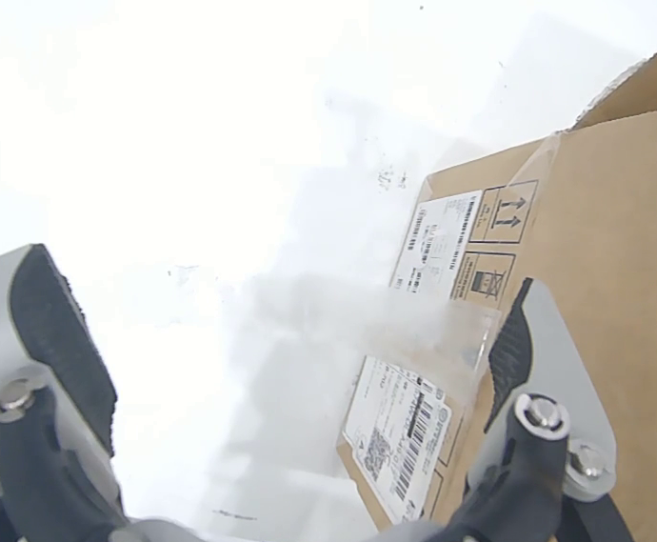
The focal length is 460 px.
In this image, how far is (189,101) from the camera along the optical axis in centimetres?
32.7

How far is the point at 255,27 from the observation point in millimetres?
333

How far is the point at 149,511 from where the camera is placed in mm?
347

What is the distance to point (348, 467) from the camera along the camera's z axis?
0.339 meters

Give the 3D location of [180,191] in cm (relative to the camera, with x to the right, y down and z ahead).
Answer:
(-11.1, -5.9, 33.2)

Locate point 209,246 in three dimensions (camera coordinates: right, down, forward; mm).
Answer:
(-90, -19, 341)

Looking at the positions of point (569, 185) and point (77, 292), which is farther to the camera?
point (77, 292)

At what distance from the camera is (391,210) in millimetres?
370

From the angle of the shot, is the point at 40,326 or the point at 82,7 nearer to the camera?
the point at 40,326

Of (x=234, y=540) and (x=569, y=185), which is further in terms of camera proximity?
(x=234, y=540)

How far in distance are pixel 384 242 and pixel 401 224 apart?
2.0 cm

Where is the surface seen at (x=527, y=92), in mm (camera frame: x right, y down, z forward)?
(167, -149, 386)

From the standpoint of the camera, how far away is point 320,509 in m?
0.379

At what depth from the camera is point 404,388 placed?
0.949 feet

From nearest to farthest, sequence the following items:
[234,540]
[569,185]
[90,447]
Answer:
[90,447] < [569,185] < [234,540]

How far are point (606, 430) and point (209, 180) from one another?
11.80 inches

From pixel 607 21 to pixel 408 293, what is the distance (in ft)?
0.993

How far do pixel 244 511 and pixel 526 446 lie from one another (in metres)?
0.342

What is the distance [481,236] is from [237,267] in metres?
0.178

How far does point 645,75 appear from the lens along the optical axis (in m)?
0.187

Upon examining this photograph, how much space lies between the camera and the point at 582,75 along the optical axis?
395 millimetres

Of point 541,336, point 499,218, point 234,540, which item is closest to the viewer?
point 541,336

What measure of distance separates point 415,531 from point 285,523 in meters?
0.355
